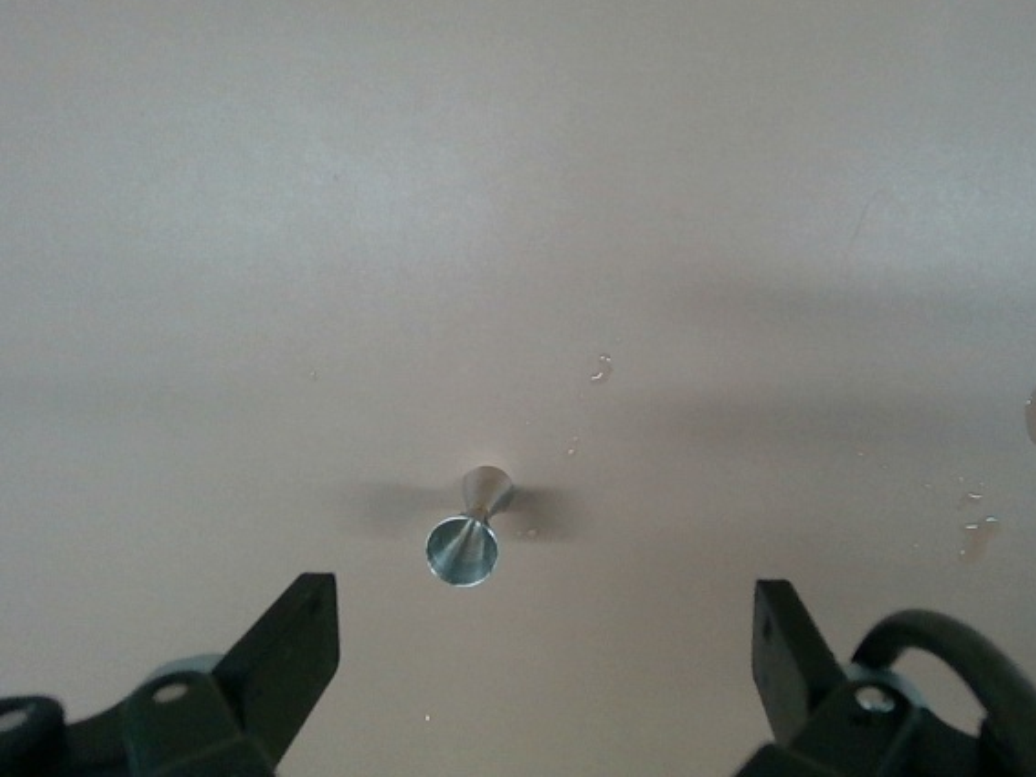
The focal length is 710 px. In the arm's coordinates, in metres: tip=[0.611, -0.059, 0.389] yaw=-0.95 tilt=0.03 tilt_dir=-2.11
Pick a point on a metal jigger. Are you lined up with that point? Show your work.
Metal jigger: pixel (461, 547)
Where the gripper would land: (572, 369)
Offset right in the image ≈ -0.076 m
Offset up in the image ≈ -0.106 m
Image right, in the arm's axes = (cos(yaw), sin(yaw)) = (cos(-0.95), sin(-0.95)) = (0.582, -0.813)
Image up, in the arm's axes = (-sin(yaw), cos(yaw)) = (0.813, 0.582)
Move = offset right × image right + offset up × image up = -0.076 × (0.582, -0.813) + (-0.106) × (0.813, 0.582) = (-0.130, 0.000) m
Goal = tip + move = (0.611, -0.059) + (-0.130, 0.000) = (0.481, -0.059) m
Length of the move = √((-0.130)² + 0.000²) = 0.130 m
Lined up (within 0.02 m)? 0.130 ≥ 0.02, so no
